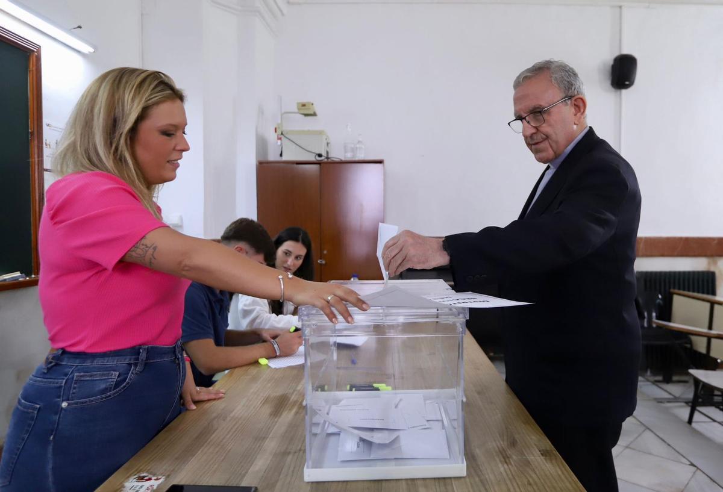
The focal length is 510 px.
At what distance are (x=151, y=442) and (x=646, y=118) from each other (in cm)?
537

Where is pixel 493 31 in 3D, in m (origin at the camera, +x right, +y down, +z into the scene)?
(1.30, -2.11, 5.04)

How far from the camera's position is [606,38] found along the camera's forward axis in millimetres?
5027

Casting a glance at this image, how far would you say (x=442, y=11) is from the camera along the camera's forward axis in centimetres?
504

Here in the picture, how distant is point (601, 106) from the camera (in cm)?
506

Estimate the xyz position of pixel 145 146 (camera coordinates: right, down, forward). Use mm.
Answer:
(-481, -223, 1141)

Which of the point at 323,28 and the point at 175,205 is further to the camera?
the point at 323,28

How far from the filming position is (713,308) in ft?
12.9

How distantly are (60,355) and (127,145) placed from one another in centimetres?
46

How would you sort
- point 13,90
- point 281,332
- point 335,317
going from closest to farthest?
point 335,317
point 281,332
point 13,90

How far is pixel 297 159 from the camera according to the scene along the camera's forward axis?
15.0ft

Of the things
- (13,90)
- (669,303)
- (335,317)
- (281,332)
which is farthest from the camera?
(669,303)

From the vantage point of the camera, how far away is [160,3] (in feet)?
12.8

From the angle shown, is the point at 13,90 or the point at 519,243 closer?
the point at 519,243

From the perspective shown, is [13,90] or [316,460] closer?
[316,460]

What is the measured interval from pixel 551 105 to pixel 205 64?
325 cm

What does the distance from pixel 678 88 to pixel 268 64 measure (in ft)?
13.2

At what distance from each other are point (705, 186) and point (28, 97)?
569cm

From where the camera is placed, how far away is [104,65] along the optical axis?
3439mm

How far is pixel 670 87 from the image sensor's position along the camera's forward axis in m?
5.03

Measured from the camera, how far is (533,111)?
146 centimetres

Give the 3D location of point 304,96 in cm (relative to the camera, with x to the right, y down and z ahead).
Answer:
(-57, -149, 509)

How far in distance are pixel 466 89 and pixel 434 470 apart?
4.67m
